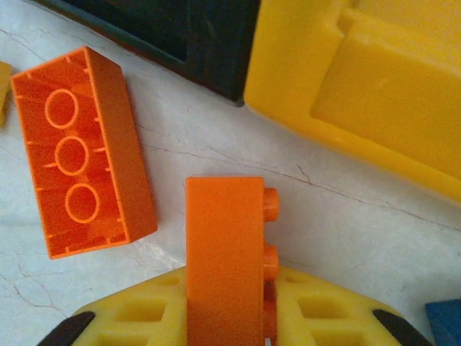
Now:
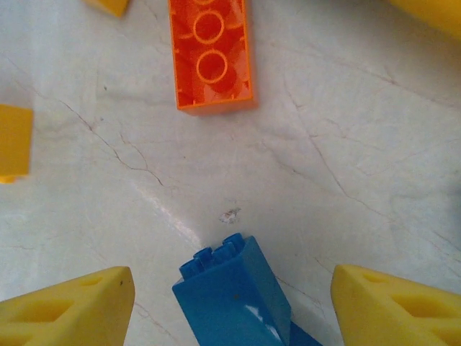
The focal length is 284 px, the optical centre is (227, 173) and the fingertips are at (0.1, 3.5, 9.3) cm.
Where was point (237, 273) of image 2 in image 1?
out of view
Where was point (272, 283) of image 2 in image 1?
out of view
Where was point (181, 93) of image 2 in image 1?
[53, 238]
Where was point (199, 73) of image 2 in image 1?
[69, 211]
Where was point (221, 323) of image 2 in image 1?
out of view
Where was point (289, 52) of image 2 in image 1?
[185, 157]
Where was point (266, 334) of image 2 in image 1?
out of view
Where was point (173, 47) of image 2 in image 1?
[36, 185]
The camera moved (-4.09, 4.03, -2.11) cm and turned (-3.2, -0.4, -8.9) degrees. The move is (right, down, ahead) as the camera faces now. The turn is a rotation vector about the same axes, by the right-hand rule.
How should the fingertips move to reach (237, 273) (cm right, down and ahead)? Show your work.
Match in image 1: out of view, so can't triangulate
Depth by eye ~ 10.4 cm
Right of the camera = (x - centre x) * depth / focal length = (237 - 227) * 10.4 / 284 = 0.4 cm
Down from the camera = (y - centre y) * depth / focal length = (273 - 173) * 10.4 / 284 = 3.7 cm
Offset = (right, down, depth) - fingertips = (0.4, 3.7, 10.4) - (0.1, 3.5, 9.3) = (0.3, 0.2, 1.1) cm
If I closed now, would that point be between the fingertips? maybe
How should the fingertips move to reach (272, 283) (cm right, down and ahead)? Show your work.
Match in image 1: out of view, so can't triangulate
Depth by eye ~ 12.3 cm
Right of the camera = (x - centre x) * depth / focal length = (272 - 227) * 12.3 / 284 = 1.9 cm
Down from the camera = (y - centre y) * depth / focal length = (283 - 173) * 12.3 / 284 = 4.8 cm
Offset = (right, down, depth) - fingertips = (1.9, 4.8, 12.3) - (0.1, 3.5, 9.3) = (1.8, 1.3, 3.0) cm
If I closed now, would that point be between the fingertips? no
